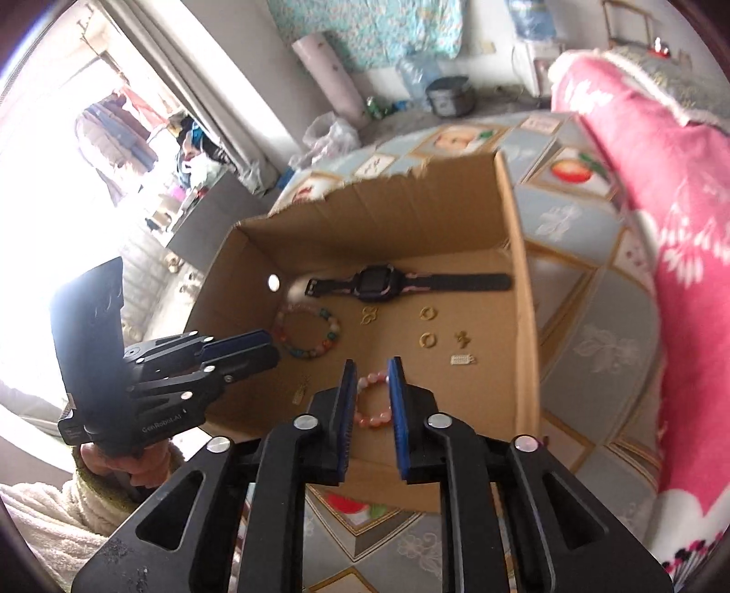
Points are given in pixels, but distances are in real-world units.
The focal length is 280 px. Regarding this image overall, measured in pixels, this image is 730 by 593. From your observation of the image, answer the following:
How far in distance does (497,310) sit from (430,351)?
7.1cm

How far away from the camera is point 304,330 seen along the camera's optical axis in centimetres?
32.0

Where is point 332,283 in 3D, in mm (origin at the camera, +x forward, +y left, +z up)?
(332, 49, 21)

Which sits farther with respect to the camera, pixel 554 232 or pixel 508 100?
pixel 508 100

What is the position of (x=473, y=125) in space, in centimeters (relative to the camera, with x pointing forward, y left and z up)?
(39.4, -17.2, 30.1)

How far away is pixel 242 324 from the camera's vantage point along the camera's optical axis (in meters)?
0.311

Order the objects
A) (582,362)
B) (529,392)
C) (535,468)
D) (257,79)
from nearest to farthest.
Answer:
(535,468) < (529,392) < (582,362) < (257,79)

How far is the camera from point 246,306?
1.042 feet

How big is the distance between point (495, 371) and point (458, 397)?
0.122 feet

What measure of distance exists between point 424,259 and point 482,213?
0.086 m

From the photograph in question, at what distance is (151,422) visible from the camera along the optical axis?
4.08 inches

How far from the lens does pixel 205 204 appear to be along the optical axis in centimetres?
123.9

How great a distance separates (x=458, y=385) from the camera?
21.7 centimetres

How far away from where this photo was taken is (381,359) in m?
0.260

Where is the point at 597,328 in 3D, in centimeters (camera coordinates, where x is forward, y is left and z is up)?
(17.6, -18.4, -2.3)

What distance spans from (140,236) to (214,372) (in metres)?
2.517

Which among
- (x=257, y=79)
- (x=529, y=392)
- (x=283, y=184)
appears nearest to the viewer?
(x=529, y=392)

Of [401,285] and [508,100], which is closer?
[401,285]

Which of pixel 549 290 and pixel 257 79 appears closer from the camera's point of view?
pixel 549 290

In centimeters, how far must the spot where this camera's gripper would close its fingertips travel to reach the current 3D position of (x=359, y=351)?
14.7

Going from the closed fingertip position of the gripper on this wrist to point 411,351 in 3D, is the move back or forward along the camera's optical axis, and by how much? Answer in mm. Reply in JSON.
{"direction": "forward", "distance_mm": 122}

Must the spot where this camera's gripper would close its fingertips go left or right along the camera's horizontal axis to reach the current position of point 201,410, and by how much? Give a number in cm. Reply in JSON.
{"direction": "left", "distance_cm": 9.8}

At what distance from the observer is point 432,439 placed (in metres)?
0.073

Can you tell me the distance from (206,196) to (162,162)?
1.328 meters

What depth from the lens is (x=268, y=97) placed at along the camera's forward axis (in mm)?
1260

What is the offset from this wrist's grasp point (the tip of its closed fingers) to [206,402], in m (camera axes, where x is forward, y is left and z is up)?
(0.005, 0.097, -0.023)

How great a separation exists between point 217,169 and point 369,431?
163.7cm
